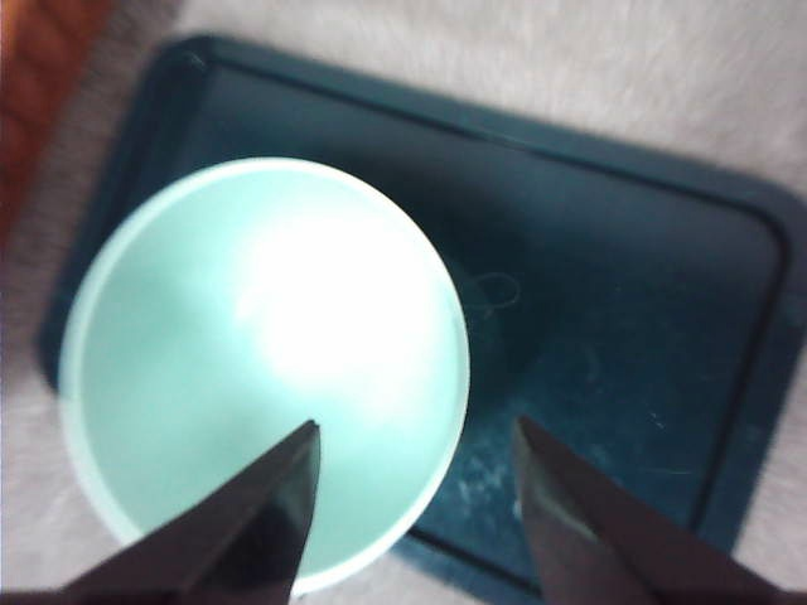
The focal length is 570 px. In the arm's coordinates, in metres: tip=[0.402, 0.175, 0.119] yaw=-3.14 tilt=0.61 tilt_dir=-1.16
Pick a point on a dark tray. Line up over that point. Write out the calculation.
Dark tray: pixel (632, 277)
Where the gripper would land: (443, 431)
Offset right in the picture ≈ 0.054 m
Offset up in the picture ≈ 0.051 m
Picture right, in the arm's axes = (cos(yaw), sin(yaw)) = (cos(-3.14), sin(-3.14)) = (-1.000, -0.002)
Picture up, in the arm's axes = (-sin(yaw), cos(yaw)) = (0.002, -1.000)
Move = offset right * picture right + offset up * picture up = 0.054 * (-1.000, -0.002) + 0.051 * (0.002, -1.000) = (-0.054, -0.051) m
Goal = tip + move = (0.402, 0.175) + (-0.054, -0.051) = (0.348, 0.124) m
Distance to move = sqrt((-0.054)^2 + (-0.051)^2) = 0.074 m
Already lined up (within 0.02 m)? 0.074 >= 0.02, so no
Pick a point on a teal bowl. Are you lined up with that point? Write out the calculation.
Teal bowl: pixel (267, 296)
Where the gripper would land: (443, 431)
Offset right in the picture ≈ -0.076 m
Offset up in the picture ≈ 0.046 m
Picture right, in the arm's axes = (cos(yaw), sin(yaw)) = (cos(-3.14), sin(-3.14)) = (-1.000, -0.002)
Picture up, in the arm's axes = (-sin(yaw), cos(yaw)) = (0.002, -1.000)
Move = offset right * picture right + offset up * picture up = -0.076 * (-1.000, -0.002) + 0.046 * (0.002, -1.000) = (0.076, -0.046) m
Goal = tip + move = (0.402, 0.175) + (0.076, -0.046) = (0.478, 0.129) m
Distance to move = sqrt(0.076^2 + (-0.046)^2) = 0.089 m
Lined up (within 0.02 m)? 0.089 >= 0.02, so no
